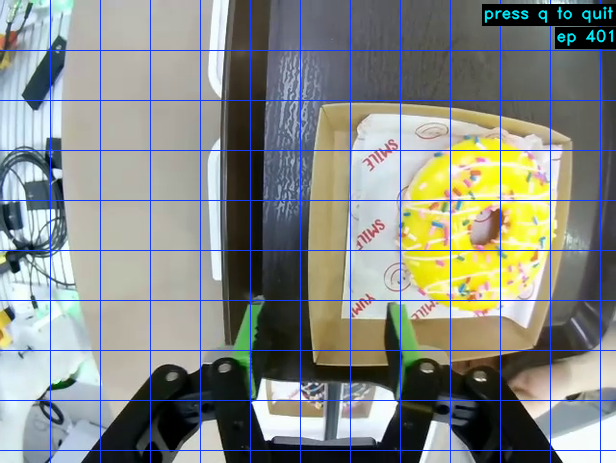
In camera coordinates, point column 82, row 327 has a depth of 62.4 cm.
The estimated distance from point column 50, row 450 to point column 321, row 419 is 258.6 cm.
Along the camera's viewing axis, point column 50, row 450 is 167.6 cm out.
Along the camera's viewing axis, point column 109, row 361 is 47.9 cm out.
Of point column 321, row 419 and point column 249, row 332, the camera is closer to point column 249, row 332.
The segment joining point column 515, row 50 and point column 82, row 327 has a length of 82.7 cm.
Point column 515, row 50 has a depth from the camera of 17.3 cm.
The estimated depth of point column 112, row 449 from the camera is 6.8 cm.
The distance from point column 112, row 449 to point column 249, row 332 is 6.5 cm.
